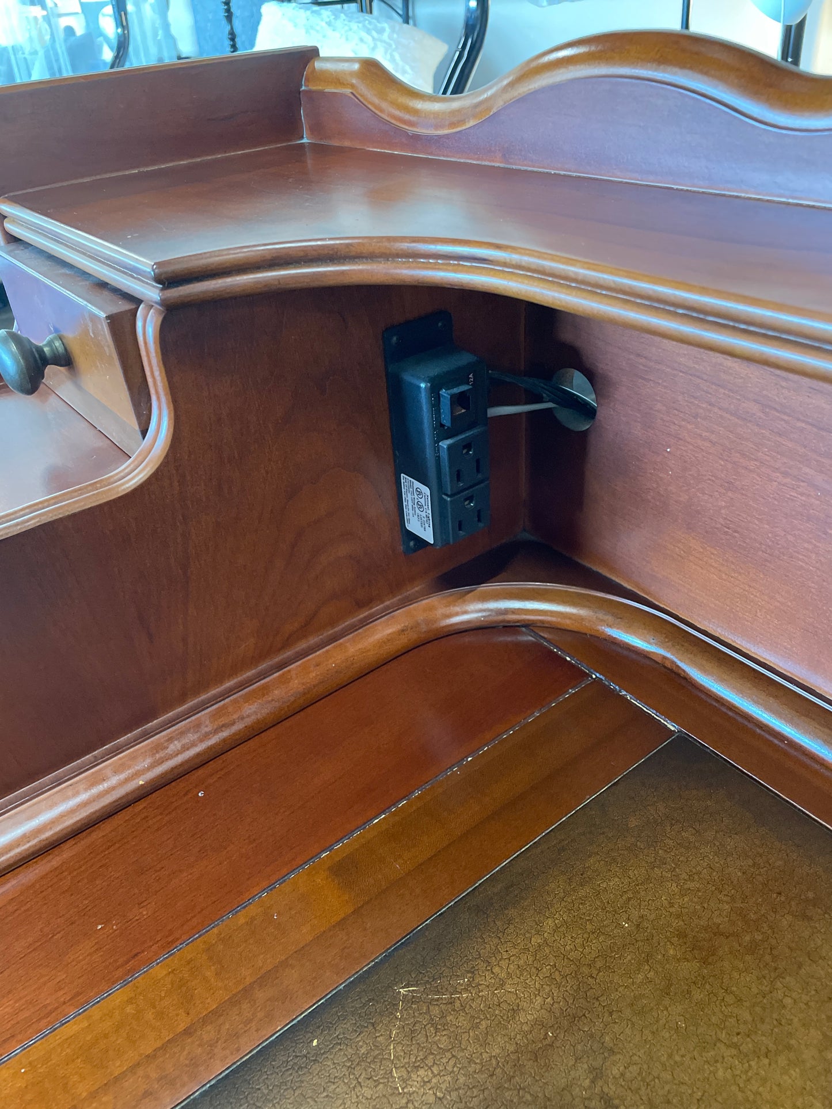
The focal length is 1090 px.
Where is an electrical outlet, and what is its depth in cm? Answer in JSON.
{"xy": [437, 431], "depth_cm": 61.2}
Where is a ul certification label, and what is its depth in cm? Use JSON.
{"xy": [417, 508], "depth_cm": 64.5}
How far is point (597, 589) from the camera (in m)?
0.677
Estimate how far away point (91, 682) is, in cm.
56.4
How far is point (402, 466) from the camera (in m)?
0.637
